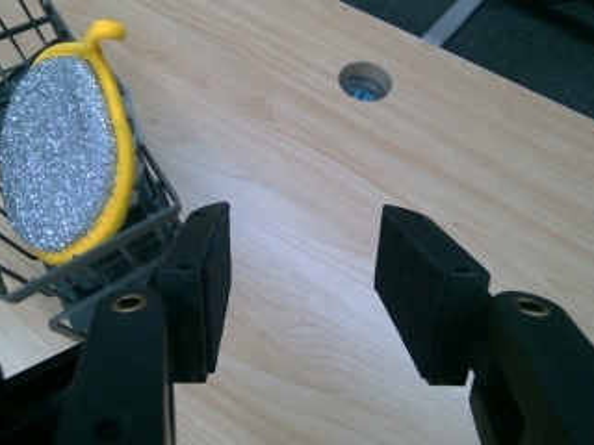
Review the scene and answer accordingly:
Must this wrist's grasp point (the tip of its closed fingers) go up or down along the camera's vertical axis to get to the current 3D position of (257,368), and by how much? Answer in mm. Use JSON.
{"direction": "down", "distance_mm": 89}

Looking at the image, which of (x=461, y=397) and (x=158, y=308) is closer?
(x=158, y=308)

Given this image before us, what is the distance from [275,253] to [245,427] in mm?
117

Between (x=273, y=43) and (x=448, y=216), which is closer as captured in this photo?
(x=448, y=216)

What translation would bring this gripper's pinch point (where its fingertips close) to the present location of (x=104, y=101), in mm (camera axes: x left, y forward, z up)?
(92, 71, 64)

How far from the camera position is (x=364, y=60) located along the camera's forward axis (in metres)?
0.391

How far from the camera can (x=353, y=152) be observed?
0.342m

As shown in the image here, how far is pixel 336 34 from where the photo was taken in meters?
0.403

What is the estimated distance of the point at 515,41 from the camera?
4.524 feet

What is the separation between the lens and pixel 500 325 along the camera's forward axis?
6.9cm

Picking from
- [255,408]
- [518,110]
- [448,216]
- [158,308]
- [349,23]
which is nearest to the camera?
[158,308]

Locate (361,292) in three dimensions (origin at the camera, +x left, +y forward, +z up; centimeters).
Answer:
(-4.5, 29.1, -5.0)

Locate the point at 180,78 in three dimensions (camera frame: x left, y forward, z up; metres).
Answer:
(0.106, 0.362, 0.132)

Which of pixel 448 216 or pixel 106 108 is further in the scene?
pixel 448 216

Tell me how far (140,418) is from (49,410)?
2.4cm

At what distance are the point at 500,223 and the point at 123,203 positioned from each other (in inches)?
10.96

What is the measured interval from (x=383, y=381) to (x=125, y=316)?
23.5cm

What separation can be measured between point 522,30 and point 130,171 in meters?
1.605

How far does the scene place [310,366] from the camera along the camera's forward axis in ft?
0.871

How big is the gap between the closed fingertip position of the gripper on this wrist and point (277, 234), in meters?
0.192

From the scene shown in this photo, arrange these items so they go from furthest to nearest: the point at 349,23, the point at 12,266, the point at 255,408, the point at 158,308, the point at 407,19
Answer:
the point at 407,19
the point at 349,23
the point at 12,266
the point at 255,408
the point at 158,308

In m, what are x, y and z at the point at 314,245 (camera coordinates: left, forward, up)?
(-0.013, 0.303, -0.017)

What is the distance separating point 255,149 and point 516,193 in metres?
0.217

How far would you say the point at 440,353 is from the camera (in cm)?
8.0

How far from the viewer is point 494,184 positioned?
13.41 inches

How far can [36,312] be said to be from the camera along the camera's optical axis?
26.3 cm

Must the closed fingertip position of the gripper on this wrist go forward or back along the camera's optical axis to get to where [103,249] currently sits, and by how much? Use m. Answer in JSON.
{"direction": "forward", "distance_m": 0.070}
